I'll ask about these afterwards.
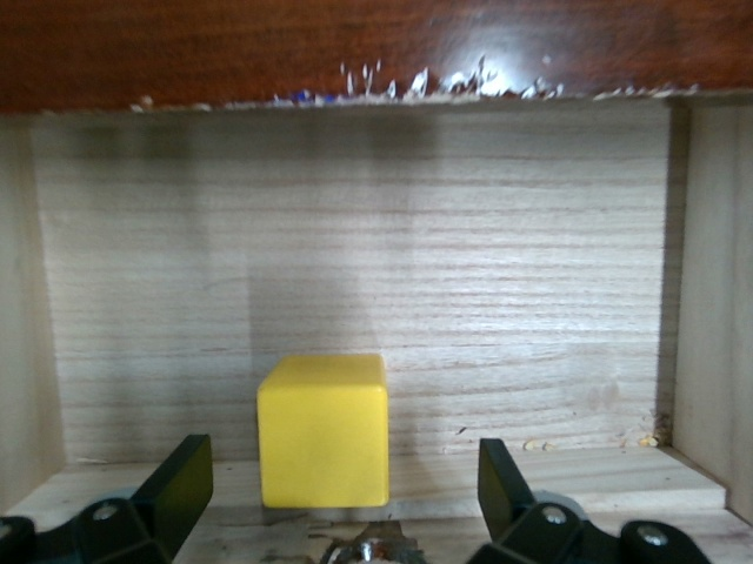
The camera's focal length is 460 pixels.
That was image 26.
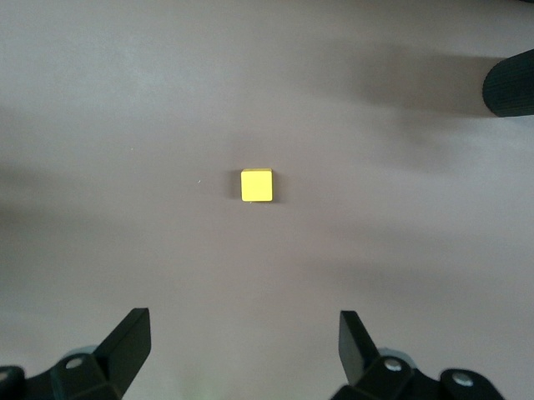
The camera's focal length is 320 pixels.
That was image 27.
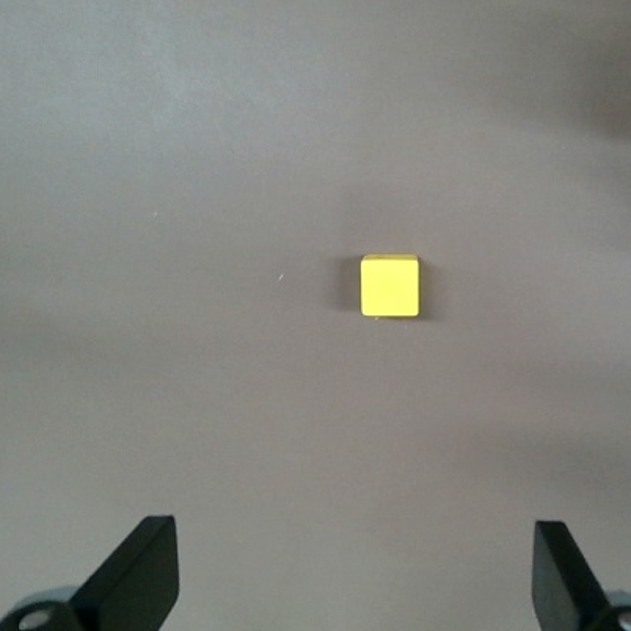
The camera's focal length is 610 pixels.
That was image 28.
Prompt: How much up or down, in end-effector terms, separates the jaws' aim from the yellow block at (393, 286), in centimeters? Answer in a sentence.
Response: The TCP, moving up or down in the tool frame to center on the yellow block at (393, 286), needs to go 4.2 centimetres up.

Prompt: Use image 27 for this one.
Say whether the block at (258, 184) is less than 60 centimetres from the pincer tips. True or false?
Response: true

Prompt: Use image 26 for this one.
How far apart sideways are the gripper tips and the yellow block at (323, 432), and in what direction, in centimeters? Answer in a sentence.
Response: I need to move sideways to line up with the yellow block at (323, 432), and the move is 1.0 centimetres to the left.

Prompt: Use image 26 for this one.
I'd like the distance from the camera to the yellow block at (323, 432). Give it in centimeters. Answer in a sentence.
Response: The camera sees the yellow block at (323, 432) at a depth of 17.5 centimetres.

